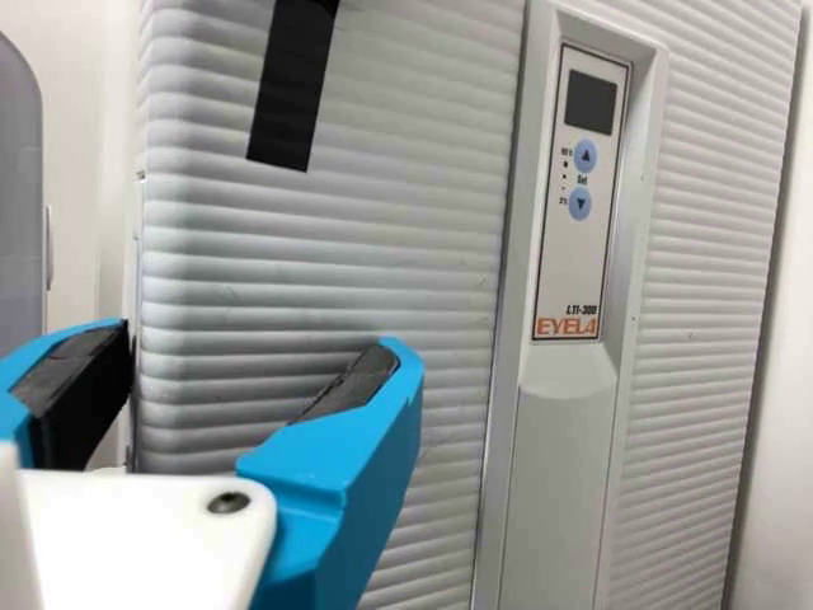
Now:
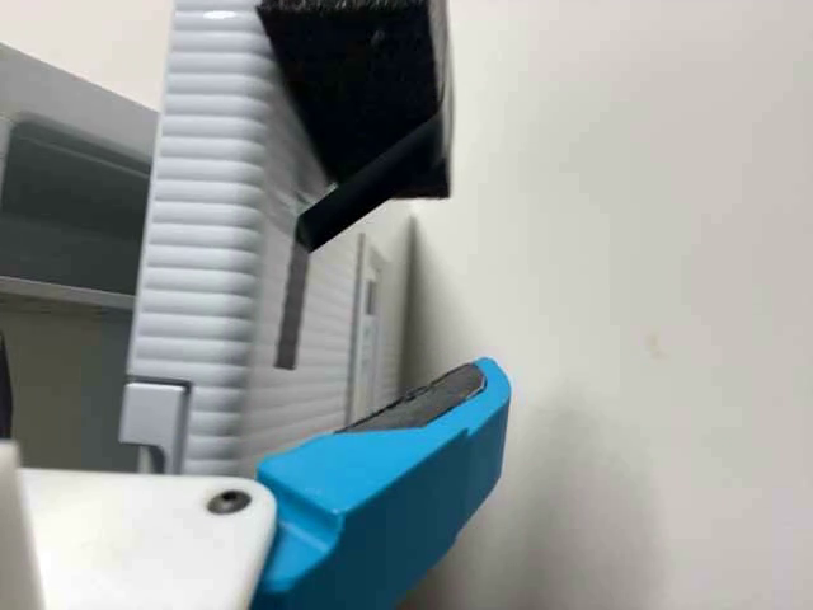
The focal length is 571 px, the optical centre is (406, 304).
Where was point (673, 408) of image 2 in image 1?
out of view
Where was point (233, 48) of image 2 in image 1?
out of view
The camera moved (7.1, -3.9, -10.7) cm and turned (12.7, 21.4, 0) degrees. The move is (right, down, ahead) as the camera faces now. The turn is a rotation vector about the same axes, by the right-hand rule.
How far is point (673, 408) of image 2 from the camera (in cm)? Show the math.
Match in image 1: out of view, so can't triangulate
Depth ≈ 34.6 cm
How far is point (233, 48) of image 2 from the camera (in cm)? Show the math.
Match in image 1: out of view, so can't triangulate
Depth ≈ 20.0 cm
